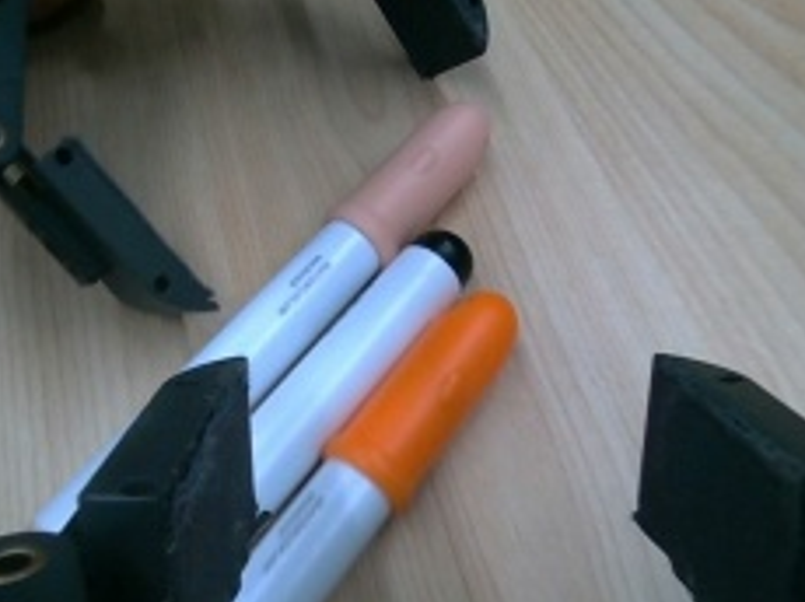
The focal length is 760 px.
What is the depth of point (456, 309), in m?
0.148
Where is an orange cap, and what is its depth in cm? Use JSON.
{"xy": [432, 386], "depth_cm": 13.8}
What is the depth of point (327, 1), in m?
0.212
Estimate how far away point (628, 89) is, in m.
0.197
